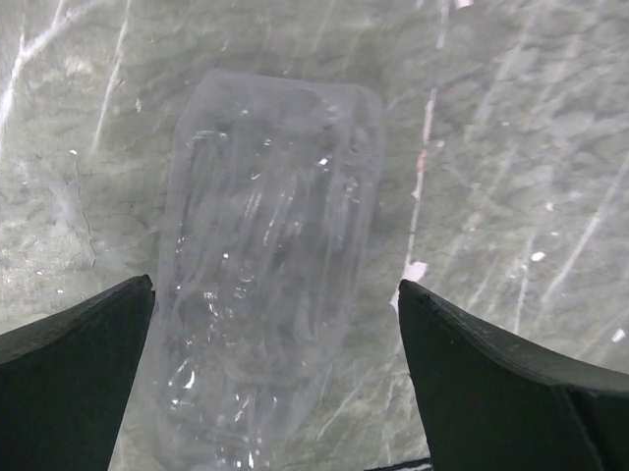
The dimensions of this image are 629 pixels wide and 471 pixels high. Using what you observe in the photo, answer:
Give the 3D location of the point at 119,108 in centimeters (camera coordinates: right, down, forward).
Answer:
(-7.2, -4.7, 15.3)

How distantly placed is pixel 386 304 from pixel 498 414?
0.142m

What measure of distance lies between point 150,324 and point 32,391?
0.106m

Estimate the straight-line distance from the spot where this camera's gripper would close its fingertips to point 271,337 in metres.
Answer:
0.064

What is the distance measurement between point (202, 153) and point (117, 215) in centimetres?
4.2

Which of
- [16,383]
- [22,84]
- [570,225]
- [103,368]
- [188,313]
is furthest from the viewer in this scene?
[570,225]

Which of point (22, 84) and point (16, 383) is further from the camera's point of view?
point (22, 84)

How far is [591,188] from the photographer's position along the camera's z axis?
0.797 feet

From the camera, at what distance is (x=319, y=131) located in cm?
18.1

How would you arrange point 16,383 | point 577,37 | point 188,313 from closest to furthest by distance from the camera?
point 16,383, point 188,313, point 577,37

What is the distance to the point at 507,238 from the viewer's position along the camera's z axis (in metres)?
0.234

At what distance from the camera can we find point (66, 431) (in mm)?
91

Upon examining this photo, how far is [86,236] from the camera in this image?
0.162 meters

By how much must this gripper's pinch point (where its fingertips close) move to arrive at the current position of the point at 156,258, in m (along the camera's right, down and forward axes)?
(-0.052, -0.009, 0.026)

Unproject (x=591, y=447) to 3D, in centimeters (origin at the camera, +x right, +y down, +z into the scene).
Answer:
(3.7, 2.9, 5.9)

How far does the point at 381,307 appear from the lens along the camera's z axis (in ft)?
0.724

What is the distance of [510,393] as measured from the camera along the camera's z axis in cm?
7.5

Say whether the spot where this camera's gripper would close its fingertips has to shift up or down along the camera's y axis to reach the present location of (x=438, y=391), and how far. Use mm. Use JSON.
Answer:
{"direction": "down", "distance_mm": 22}

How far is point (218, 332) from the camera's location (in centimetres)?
19.4

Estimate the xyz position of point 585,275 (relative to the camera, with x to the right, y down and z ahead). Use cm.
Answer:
(16.4, 2.4, 26.4)

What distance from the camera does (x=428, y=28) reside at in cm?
18.3

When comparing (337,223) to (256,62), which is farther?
(337,223)

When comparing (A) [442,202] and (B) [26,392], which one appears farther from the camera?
(A) [442,202]

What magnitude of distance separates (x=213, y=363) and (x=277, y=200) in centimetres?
8.4

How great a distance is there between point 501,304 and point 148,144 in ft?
0.677

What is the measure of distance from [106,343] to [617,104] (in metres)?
0.265

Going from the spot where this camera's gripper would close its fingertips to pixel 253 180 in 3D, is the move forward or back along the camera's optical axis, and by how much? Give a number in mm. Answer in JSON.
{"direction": "forward", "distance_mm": 29}
